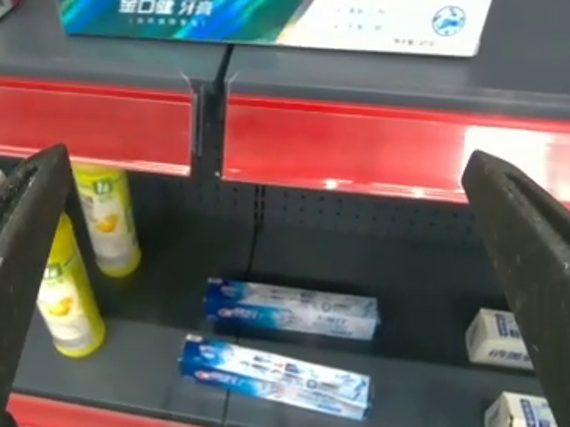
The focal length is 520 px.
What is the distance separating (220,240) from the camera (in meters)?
0.696

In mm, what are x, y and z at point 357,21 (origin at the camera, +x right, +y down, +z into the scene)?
(35, -94, 250)

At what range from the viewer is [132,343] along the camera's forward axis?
0.579 m

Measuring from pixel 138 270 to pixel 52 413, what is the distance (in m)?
0.197

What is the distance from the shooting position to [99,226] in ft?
1.936

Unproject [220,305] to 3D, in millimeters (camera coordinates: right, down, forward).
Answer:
(-76, 108, 600)

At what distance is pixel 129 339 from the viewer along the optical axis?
0.581m

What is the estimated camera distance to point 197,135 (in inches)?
9.86

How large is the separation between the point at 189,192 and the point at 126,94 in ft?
1.583

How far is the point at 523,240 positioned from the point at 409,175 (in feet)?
0.462

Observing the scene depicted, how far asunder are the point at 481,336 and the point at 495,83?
0.416 meters

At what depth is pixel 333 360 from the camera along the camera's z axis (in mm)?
601

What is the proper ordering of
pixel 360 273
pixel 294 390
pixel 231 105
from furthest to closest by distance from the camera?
1. pixel 360 273
2. pixel 294 390
3. pixel 231 105

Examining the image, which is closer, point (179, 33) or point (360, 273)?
point (179, 33)

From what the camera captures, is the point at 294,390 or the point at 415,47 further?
the point at 294,390

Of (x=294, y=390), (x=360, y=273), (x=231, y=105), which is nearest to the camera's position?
(x=231, y=105)

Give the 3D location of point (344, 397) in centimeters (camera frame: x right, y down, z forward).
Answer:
(6.1, 19.1, 54.4)

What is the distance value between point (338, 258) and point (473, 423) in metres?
0.245

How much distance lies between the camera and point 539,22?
29.4 cm

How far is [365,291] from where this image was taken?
673mm

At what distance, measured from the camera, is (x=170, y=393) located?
54.6 centimetres

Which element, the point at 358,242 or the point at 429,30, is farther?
the point at 358,242
